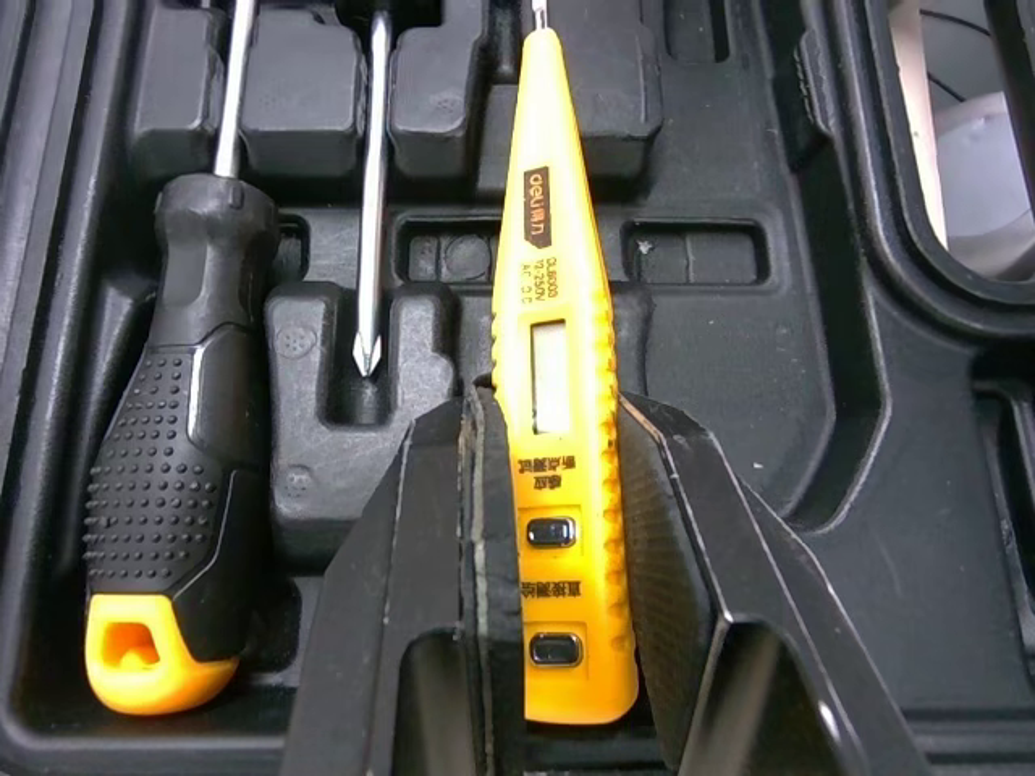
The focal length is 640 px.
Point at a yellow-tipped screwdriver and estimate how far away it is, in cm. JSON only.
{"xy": [555, 379], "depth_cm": 9.5}
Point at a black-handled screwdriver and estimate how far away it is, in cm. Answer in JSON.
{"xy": [178, 510], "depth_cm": 9.3}
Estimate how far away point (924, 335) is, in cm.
11.7
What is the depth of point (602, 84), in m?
0.115
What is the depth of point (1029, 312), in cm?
11.6
